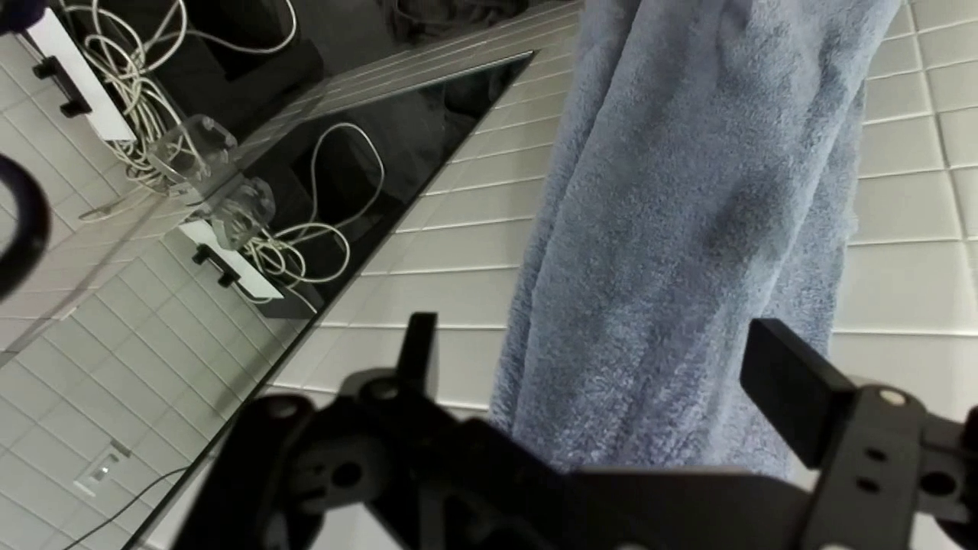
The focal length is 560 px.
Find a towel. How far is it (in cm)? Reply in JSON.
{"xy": [672, 252], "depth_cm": 23.8}
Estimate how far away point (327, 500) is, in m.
0.11
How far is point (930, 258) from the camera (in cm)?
31.8
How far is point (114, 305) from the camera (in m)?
1.50
